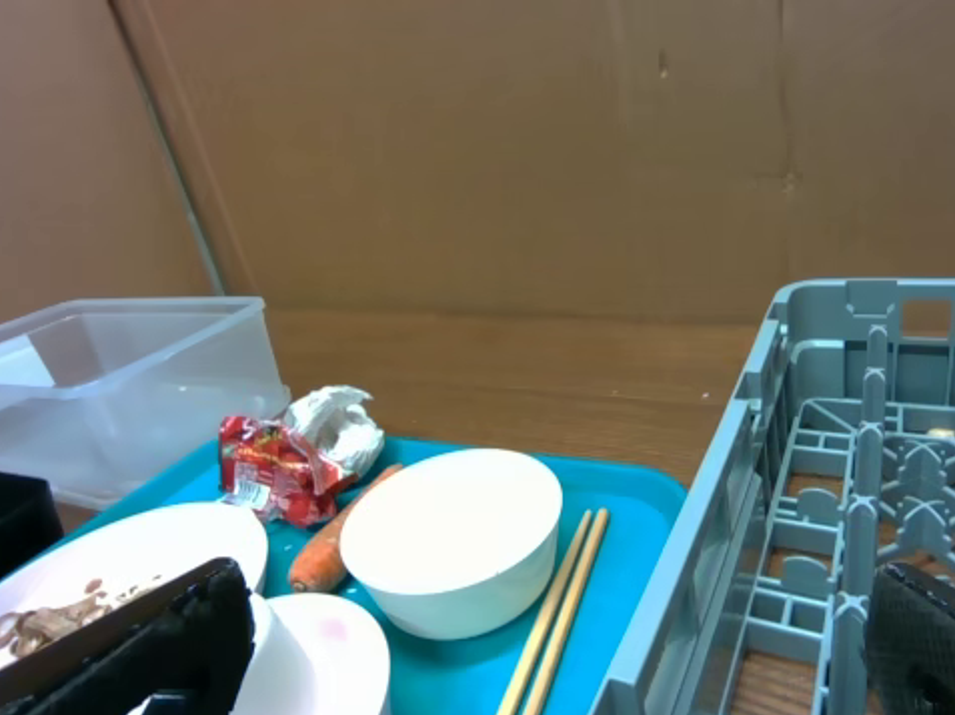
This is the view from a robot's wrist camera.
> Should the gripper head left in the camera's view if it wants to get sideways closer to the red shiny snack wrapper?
Yes.
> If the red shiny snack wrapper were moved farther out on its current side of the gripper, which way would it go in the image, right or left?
Left.
